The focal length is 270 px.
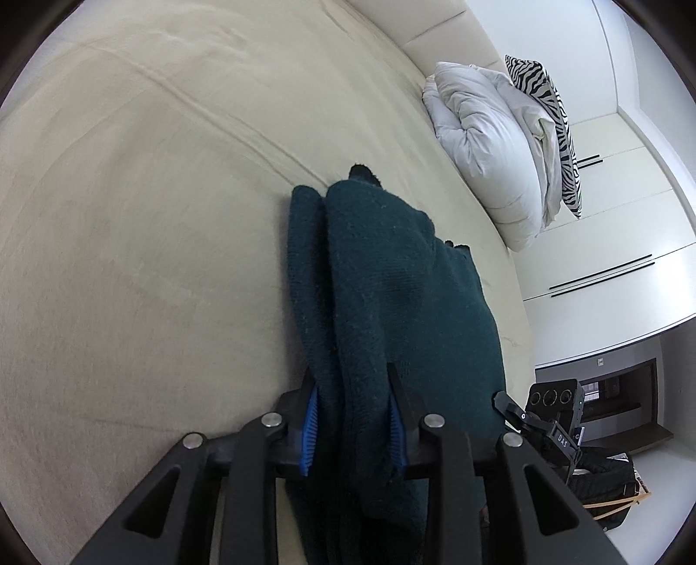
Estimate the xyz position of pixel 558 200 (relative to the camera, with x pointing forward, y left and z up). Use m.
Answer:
(0.676, -0.742, 0.355)

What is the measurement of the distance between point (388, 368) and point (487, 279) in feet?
1.423

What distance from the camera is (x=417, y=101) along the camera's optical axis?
647mm

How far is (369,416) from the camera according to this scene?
0.092m

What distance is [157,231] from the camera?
2.78 inches

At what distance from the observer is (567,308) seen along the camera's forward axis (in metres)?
1.369

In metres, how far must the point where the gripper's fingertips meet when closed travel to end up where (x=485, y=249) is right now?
0.524

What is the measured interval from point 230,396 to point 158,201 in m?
0.073

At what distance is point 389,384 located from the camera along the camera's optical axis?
0.101 m

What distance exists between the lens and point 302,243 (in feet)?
0.384

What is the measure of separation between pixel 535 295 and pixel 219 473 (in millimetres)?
2011

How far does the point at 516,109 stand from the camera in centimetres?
48.8

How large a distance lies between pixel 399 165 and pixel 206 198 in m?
0.230

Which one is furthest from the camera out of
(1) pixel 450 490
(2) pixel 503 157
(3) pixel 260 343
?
(2) pixel 503 157

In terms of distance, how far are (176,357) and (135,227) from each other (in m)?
0.045

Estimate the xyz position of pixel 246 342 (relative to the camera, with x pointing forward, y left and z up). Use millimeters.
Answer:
(89, 36, -15)

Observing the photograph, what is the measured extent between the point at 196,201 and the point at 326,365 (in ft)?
0.269

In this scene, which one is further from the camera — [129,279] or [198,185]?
[198,185]

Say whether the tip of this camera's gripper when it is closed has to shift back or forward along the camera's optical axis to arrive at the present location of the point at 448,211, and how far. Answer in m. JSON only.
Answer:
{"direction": "forward", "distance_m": 0.230}

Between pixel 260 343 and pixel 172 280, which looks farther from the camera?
pixel 260 343

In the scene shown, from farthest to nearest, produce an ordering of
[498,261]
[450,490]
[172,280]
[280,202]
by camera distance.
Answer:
[498,261] → [280,202] → [172,280] → [450,490]

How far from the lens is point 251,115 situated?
11.4 cm

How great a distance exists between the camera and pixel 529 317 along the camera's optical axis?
61.39 inches

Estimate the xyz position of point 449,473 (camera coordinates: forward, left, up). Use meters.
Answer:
(0.053, -0.025, -0.043)

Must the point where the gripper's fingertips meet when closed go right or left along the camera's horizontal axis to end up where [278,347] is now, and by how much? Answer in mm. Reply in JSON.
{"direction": "left", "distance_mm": 27}

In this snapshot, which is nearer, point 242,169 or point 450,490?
point 450,490

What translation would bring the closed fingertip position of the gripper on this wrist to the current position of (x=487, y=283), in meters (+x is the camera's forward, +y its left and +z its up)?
(0.326, -0.263, 0.067)
